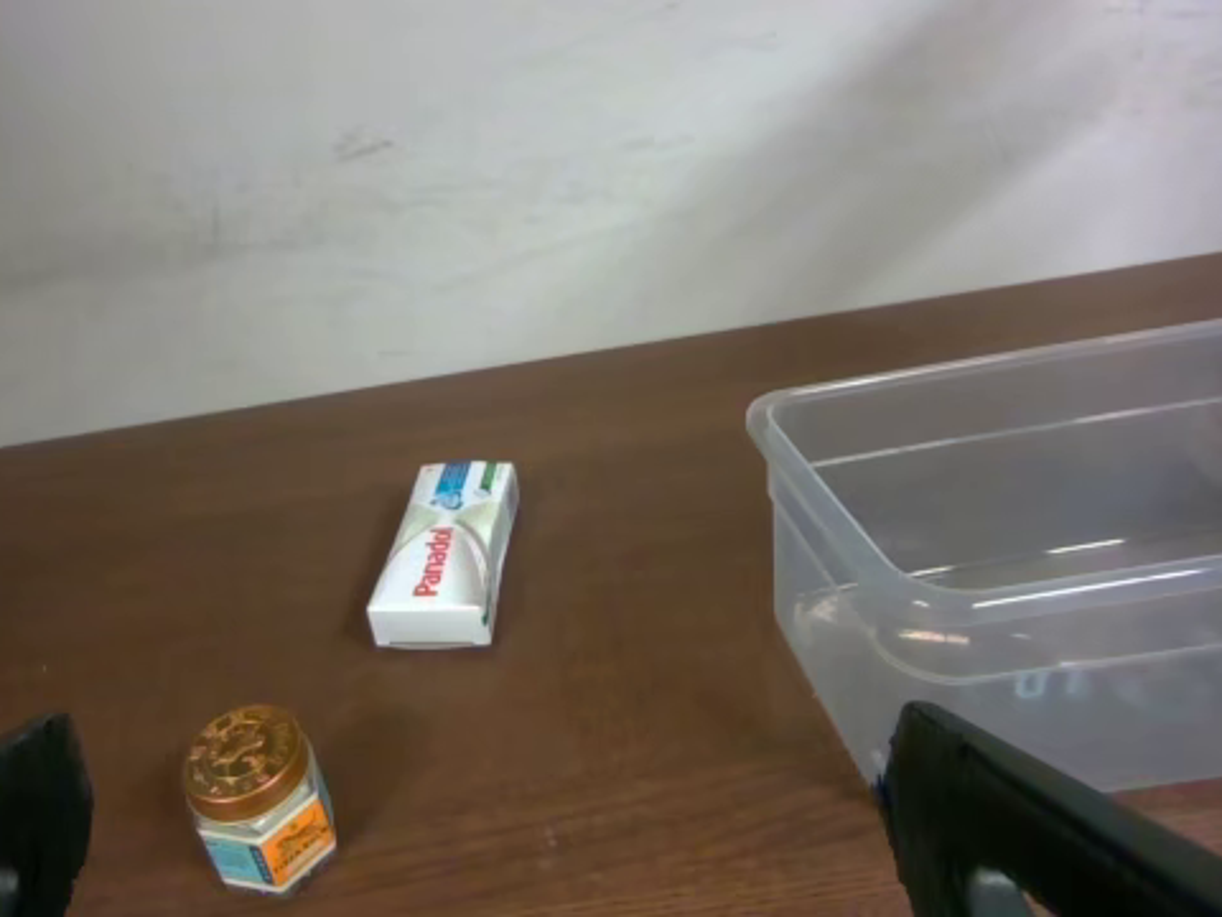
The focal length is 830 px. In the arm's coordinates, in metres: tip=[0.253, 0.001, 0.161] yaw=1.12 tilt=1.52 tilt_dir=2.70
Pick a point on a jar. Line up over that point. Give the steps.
Jar: at (255, 790)
Spot straight below the gripper: below the image
Gap right in the image ~ -0.088 m
Gap up in the image ~ 0.101 m
Image right, in the arm's axes = (cos(yaw), sin(yaw)) = (cos(1.12), sin(1.12)) = (0.436, 0.900)
Image up, in the arm's axes = (-sin(yaw), cos(yaw)) = (-0.900, 0.436)
Move = gap right * image right + gap up * image up = -0.088 * (0.436, 0.900) + 0.101 * (-0.900, 0.436) = (-0.129, -0.035) m
New position = tip + move = (0.253, 0.001) + (-0.129, -0.035) = (0.124, -0.034) m
Length of the move = sqrt((-0.129)**2 + (-0.035)**2) = 0.134 m
Lined up already (within 0.02 m)? 0.134 >= 0.02, so no
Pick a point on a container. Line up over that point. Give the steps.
Container: at (1042, 543)
Spot straight below the gripper: below the image
Gap right in the image ~ 0.215 m
Gap up in the image ~ 0.222 m
Image right, in the arm's axes = (cos(yaw), sin(yaw)) = (cos(1.12), sin(1.12)) = (0.436, 0.900)
Image up, in the arm's axes = (-sin(yaw), cos(yaw)) = (-0.900, 0.436)
Move = gap right * image right + gap up * image up = 0.215 * (0.436, 0.900) + 0.222 * (-0.900, 0.436) = (-0.106, 0.290) m
New position = tip + move = (0.253, 0.001) + (-0.106, 0.290) = (0.147, 0.291) m
Length of the move = sqrt((-0.106)**2 + 0.290**2) = 0.309 m
Lined up already (within 0.02 m)? 0.309 >= 0.02, so no
